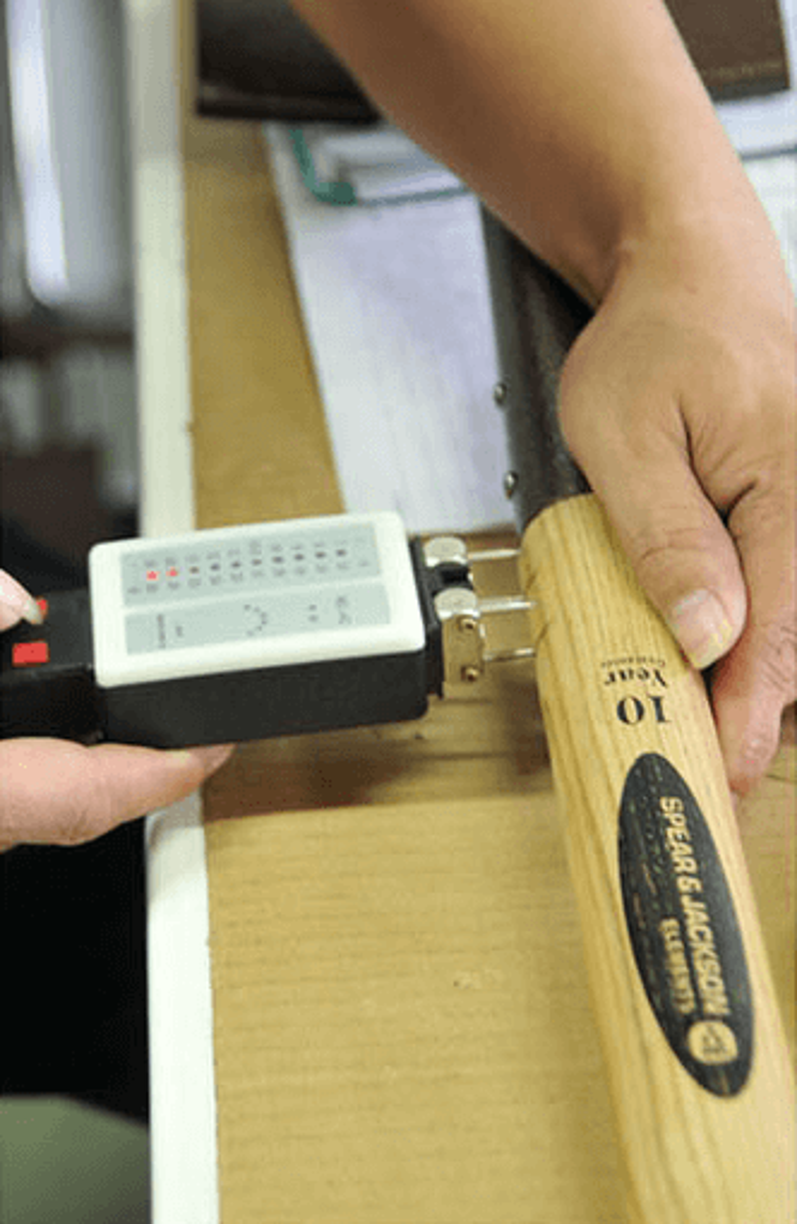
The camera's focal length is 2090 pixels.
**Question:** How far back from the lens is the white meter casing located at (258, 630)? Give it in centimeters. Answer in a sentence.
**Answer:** The estimated depth of the white meter casing located at (258, 630) from the camera is 51 cm.

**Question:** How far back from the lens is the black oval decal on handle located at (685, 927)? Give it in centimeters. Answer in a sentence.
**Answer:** The estimated depth of the black oval decal on handle located at (685, 927) from the camera is 46 cm.

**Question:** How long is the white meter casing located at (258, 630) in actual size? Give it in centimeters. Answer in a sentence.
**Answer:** The estimated length of the white meter casing located at (258, 630) is 8 cm.

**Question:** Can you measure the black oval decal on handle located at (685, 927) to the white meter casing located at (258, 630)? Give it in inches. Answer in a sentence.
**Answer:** A string stretched from the black oval decal on handle located at (685, 927) to the white meter casing located at (258, 630) would measure 5 in.

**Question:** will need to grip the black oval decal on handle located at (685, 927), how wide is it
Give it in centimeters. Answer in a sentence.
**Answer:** A grasp on the black oval decal on handle located at (685, 927) requires a jaw opening of about 2 cm.

